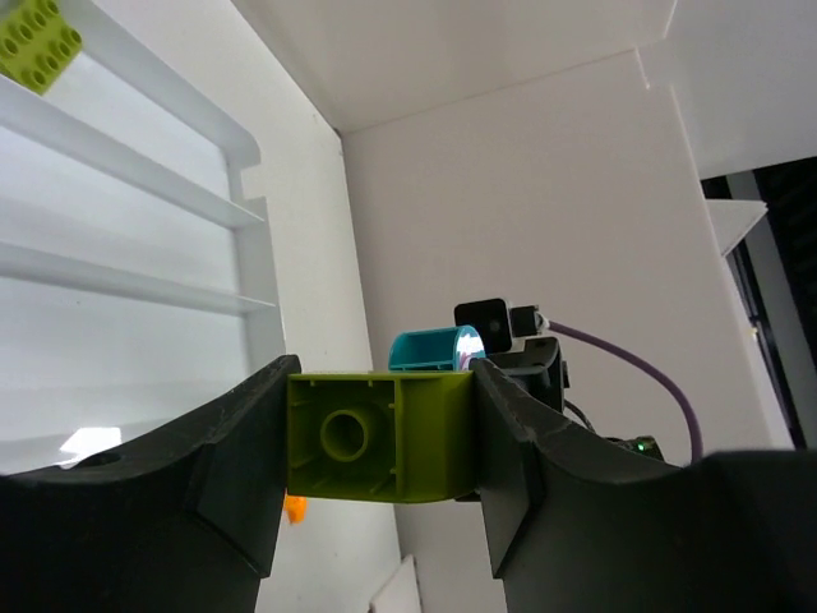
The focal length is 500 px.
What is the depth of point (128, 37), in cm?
31.7
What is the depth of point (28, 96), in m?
0.244
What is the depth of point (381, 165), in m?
0.881
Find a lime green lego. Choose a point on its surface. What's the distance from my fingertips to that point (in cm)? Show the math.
Where the fingertips would meet: at (391, 368), depth ≈ 14.9 cm
Lime green lego: at (381, 434), depth ≈ 13.1 cm
Forward = object depth - fingertip depth = 13.1 - 14.9 = -1.8 cm
Right of the fingertips ≈ -0.2 cm
Down from the fingertips ≈ 1.6 cm
Straight-line distance = sqrt(forward^2 + right^2 + down^2) = sqrt((-1.8)^2 + (-0.2)^2 + 1.6^2) = 2.4 cm
